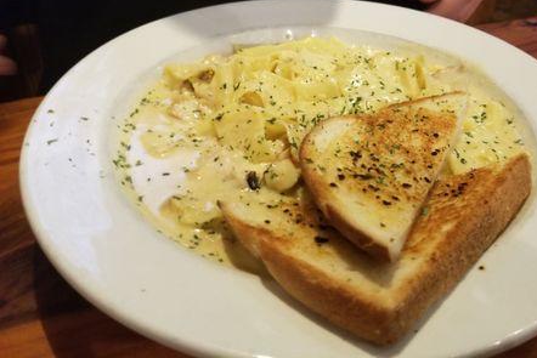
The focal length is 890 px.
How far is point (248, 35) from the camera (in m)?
0.559
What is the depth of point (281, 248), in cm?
38.9
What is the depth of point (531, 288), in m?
0.378
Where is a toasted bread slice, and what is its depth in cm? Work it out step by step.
Position in the image: (371, 278)
Edges: (269, 271), (514, 215)
Apparent span = √((514 - 269)² + (271 - 215)²) = 251 px
Real span ≈ 11.0 cm
Distance = focal length · real span / apparent span = 890 · 11.0 / 251 = 39.0 cm
